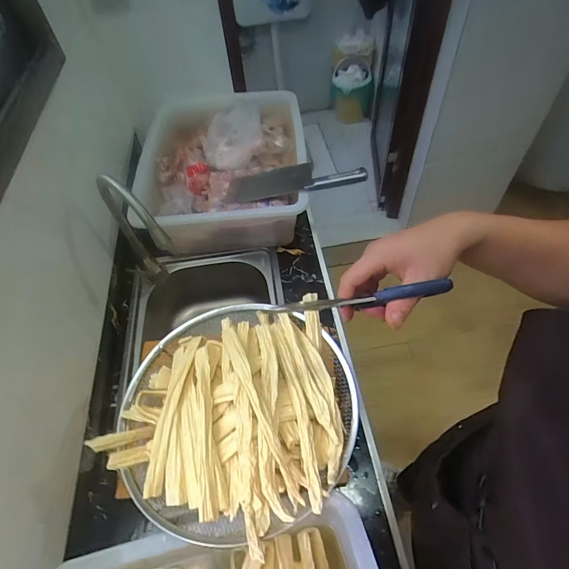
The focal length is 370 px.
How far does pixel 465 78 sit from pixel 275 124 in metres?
0.437

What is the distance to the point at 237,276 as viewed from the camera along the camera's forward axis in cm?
104.4

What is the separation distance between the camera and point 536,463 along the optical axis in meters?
0.262

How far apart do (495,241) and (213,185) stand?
70.2 cm

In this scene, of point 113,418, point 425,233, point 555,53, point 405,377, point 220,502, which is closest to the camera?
point 425,233

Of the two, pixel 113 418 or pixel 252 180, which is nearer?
pixel 113 418

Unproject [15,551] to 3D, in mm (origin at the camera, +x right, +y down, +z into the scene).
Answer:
(-316, 313, 435)

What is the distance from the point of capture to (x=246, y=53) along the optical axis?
6.592 feet

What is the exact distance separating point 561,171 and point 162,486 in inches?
51.43

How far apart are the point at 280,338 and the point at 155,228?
29.7 cm

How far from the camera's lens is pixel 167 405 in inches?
18.00

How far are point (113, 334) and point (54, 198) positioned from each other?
28.5 centimetres

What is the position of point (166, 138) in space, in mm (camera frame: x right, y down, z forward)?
(-363, -448, 1146)

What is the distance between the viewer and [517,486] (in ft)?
0.887

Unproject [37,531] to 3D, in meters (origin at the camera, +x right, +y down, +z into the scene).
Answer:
(-0.307, 0.307, 0.460)

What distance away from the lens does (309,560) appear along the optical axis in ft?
1.630

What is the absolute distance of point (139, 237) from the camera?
812 millimetres

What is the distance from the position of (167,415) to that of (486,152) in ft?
3.349

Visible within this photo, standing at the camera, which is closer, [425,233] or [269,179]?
[425,233]

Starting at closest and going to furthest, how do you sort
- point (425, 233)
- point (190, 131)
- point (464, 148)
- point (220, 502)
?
point (425, 233)
point (220, 502)
point (464, 148)
point (190, 131)

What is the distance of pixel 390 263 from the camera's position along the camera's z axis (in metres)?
0.357

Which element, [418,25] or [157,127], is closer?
[418,25]

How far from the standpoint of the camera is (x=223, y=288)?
106.9 cm
